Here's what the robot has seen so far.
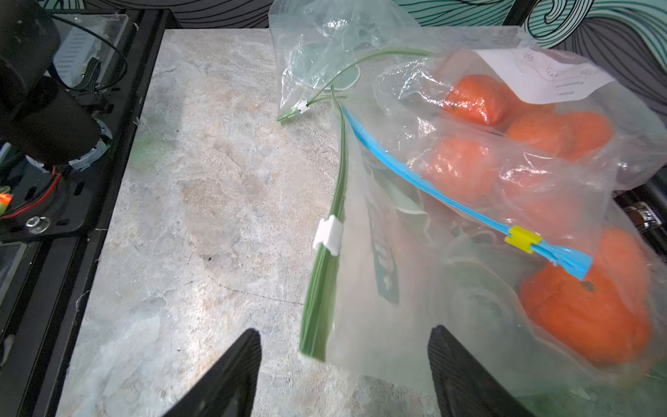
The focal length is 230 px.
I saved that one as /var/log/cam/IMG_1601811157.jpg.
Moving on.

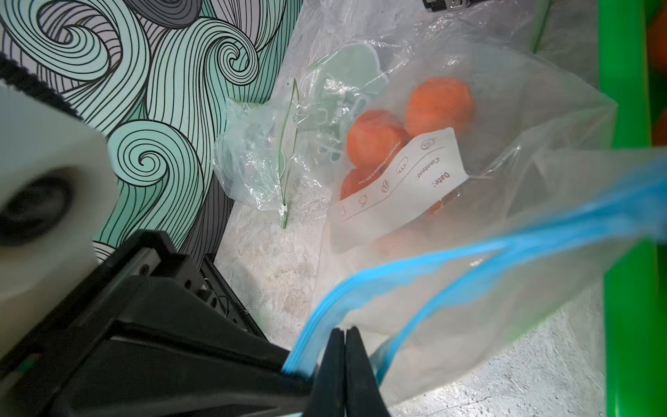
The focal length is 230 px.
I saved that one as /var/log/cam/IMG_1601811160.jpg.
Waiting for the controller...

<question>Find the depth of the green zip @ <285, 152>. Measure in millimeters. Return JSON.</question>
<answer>{"value_mm": 477}</answer>
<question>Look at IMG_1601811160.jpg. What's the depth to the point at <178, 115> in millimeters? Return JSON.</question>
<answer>{"value_mm": 534}</answer>
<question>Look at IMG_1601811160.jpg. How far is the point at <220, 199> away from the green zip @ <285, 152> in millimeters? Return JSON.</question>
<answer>{"value_mm": 287}</answer>
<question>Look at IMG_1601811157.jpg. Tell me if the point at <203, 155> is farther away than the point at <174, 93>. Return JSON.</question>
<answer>{"value": false}</answer>
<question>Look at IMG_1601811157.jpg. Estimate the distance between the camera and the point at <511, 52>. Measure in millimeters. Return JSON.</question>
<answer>{"value_mm": 230}</answer>
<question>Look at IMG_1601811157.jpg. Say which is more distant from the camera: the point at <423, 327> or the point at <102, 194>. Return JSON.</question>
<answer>{"value": "point at <102, 194>"}</answer>
